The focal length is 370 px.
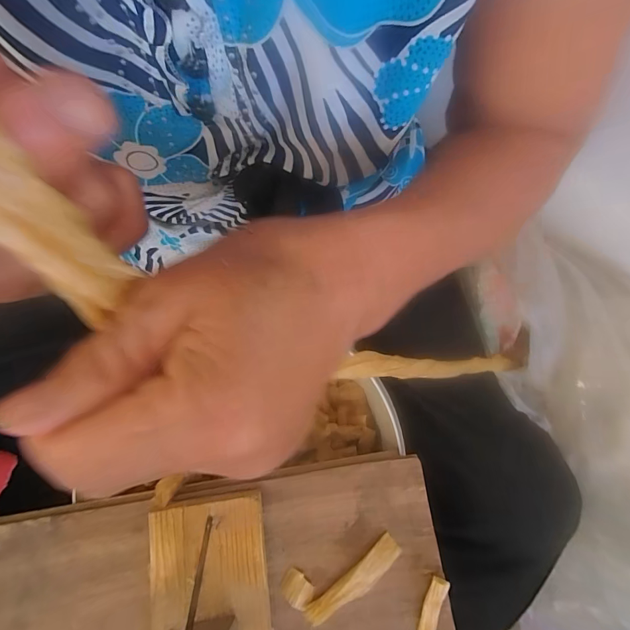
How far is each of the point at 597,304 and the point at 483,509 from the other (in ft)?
0.755

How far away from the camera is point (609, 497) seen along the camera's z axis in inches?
12.93

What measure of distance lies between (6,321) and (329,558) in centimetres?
37.5

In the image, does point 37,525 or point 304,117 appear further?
point 37,525

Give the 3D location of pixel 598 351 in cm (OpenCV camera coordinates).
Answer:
(26.6, 3.5, 35.1)

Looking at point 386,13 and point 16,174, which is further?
point 386,13

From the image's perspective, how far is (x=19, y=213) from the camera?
82 mm

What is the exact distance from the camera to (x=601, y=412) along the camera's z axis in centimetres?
34.2

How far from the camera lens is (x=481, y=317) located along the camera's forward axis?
14.67 inches

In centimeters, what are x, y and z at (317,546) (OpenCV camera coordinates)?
(0.2, 19.3, 31.2)

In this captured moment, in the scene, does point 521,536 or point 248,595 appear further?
point 521,536

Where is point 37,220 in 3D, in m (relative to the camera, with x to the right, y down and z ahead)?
(-0.063, -0.021, 0.085)

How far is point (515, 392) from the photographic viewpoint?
1.153ft

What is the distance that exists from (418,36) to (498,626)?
1.890 feet

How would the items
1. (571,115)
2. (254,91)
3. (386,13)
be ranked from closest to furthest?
(386,13)
(254,91)
(571,115)

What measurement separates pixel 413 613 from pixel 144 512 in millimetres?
238

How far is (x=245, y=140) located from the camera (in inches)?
7.82

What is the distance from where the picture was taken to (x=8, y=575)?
29.9cm

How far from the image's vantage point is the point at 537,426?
0.349 meters

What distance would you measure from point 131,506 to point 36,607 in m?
0.098

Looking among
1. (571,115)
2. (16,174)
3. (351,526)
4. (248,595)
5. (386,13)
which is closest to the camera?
(16,174)

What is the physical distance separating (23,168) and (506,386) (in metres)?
0.382

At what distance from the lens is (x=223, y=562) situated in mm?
293
